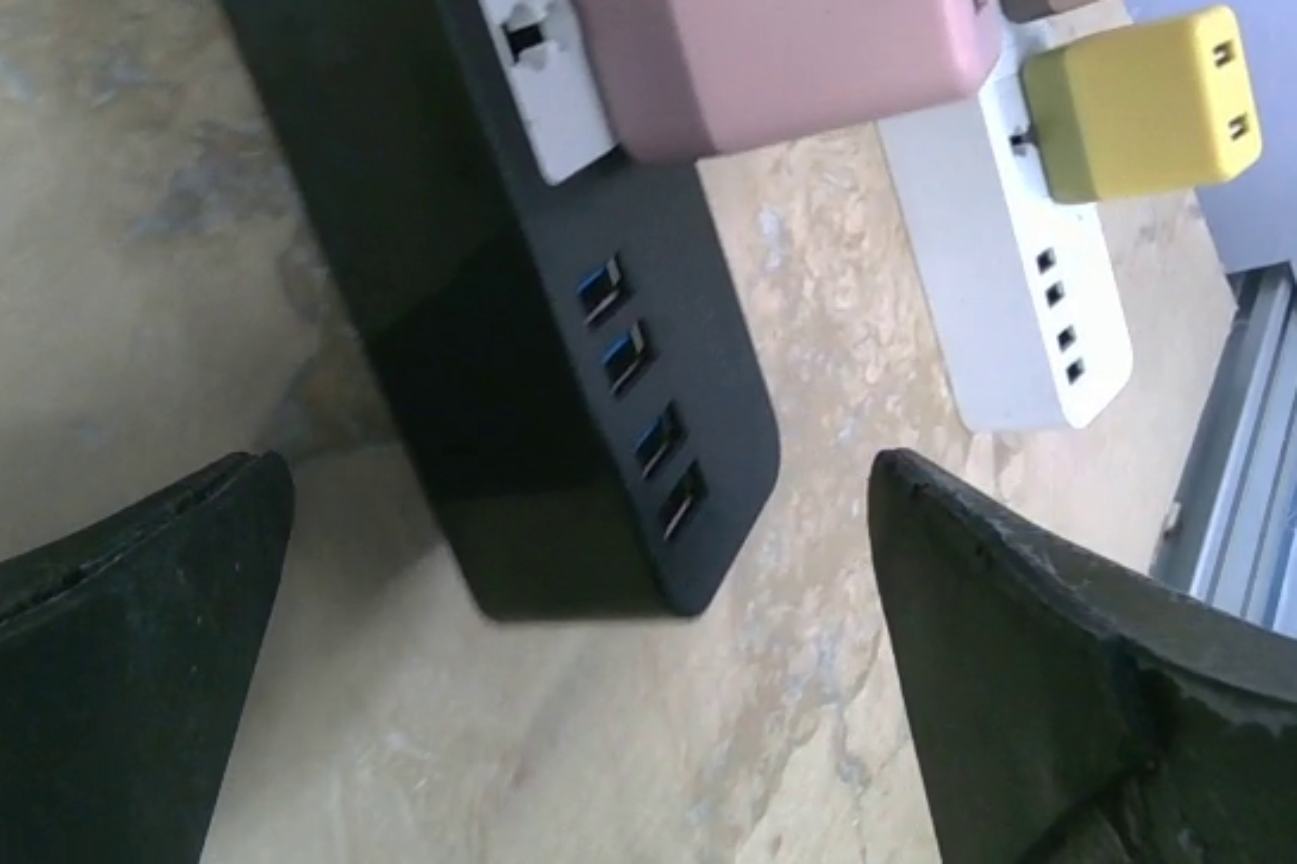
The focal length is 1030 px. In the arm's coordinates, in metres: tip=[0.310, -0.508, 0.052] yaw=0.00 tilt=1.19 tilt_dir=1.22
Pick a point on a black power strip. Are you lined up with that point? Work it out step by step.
Black power strip: pixel (539, 293)
Going straight down, the gripper lands at: (573, 475)
Offset right in the image ≈ -0.018 m
Offset up in the image ≈ 0.021 m
Image right, in the arm's axes = (cos(yaw), sin(yaw)) = (cos(0.00), sin(0.00)) = (1.000, 0.000)
Image up, in the arm's axes = (-sin(yaw), cos(yaw)) = (0.000, 1.000)
Move = offset right * image right + offset up * image up = -0.018 * (1.000, 0.000) + 0.021 * (0.000, 1.000) = (-0.018, 0.021) m
Target = tip + move = (0.310, -0.508) + (-0.018, 0.021) = (0.292, -0.487) m
Distance to move = sqrt((-0.018)^2 + 0.021^2) = 0.028 m
Lined up (within 0.02 m)? 0.028 >= 0.02, so no
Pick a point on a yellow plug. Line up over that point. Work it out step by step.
Yellow plug: pixel (1141, 96)
Going straight down, the gripper lands at: (573, 475)
Offset right in the image ≈ 0.150 m
Offset up in the image ≈ 0.095 m
Image right, in the arm's axes = (cos(yaw), sin(yaw)) = (cos(0.00), sin(0.00)) = (1.000, 0.000)
Image up, in the arm's axes = (-sin(yaw), cos(yaw)) = (0.000, 1.000)
Move = offset right * image right + offset up * image up = 0.150 * (1.000, 0.000) + 0.095 * (0.000, 1.000) = (0.150, 0.095) m
Target = tip + move = (0.310, -0.508) + (0.150, 0.095) = (0.460, -0.413) m
Distance to move = sqrt(0.150^2 + 0.095^2) = 0.178 m
Lined up before the move (within 0.02 m)? 0.178 >= 0.02, so no
